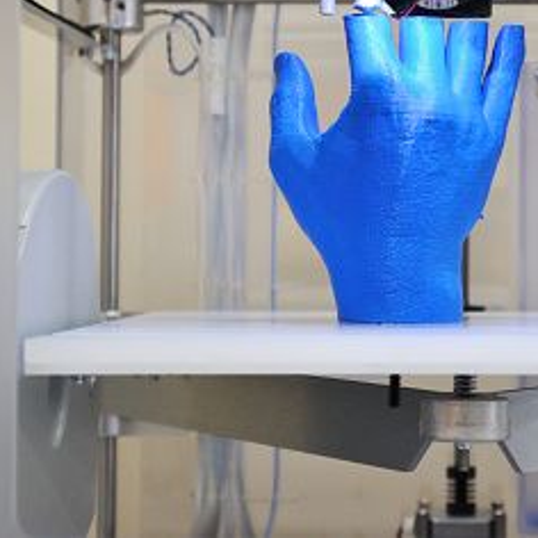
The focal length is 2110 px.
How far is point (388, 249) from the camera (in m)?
1.024
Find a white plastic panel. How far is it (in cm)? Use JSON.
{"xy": [400, 347], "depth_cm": 87.5}
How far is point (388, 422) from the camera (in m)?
1.037
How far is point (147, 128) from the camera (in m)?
1.347
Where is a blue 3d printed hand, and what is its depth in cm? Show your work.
Location: (397, 160)
Edges: (363, 320), (427, 17)
Apparent span = sqrt((427 - 363)^2 + (320 - 17)^2) = 310 px
Real span: about 15.1 cm
Depth = focal length * real span / apparent span = 2110 * 15.1 / 310 = 102.8 cm
